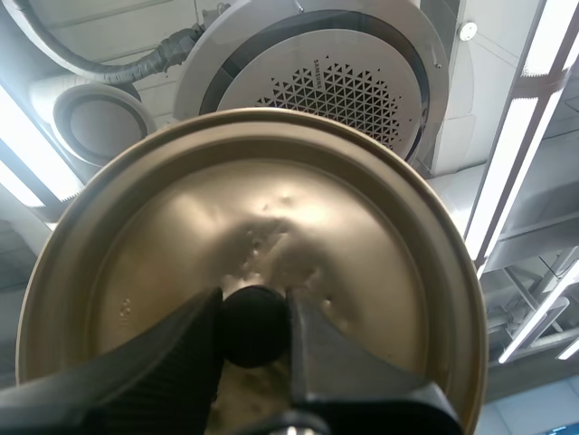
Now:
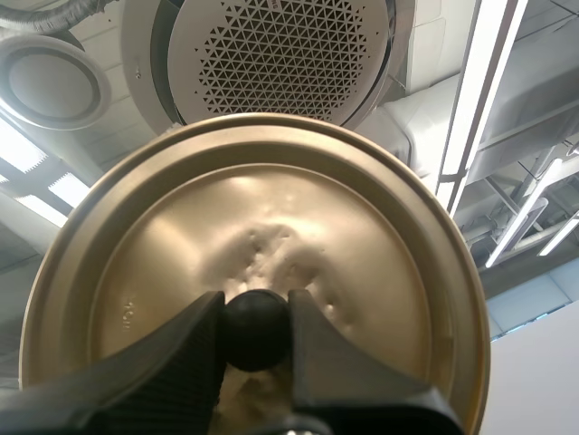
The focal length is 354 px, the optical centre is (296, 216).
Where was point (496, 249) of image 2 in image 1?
[511, 344]
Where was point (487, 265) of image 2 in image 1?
[500, 361]
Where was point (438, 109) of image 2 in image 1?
[462, 195]
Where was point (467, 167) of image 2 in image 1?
[486, 254]
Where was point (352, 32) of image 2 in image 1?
[386, 116]
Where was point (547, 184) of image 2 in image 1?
[569, 283]
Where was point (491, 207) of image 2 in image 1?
[508, 298]
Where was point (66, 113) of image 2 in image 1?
[112, 153]
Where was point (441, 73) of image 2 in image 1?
[466, 162]
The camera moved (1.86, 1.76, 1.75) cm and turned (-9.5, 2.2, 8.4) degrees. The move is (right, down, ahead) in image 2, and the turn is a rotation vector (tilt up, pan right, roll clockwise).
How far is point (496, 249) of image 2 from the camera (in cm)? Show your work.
In image 1: (511, 344)
Lens distortion: small
Corrected for the turn = (511, 344) rotated by (9.5, -2.2, -8.4) degrees = (497, 250)
Shift in x = 497 - 496 = 1 px, too small to triangulate
Depth: about 445.5 cm
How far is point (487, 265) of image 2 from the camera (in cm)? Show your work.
In image 1: (500, 361)
Lens distortion: small
Corrected for the turn = (500, 361) rotated by (9.5, -2.2, -8.4) degrees = (487, 266)
Shift in y = 266 - 265 = 1 px, too small to triangulate
Depth: about 489.6 cm
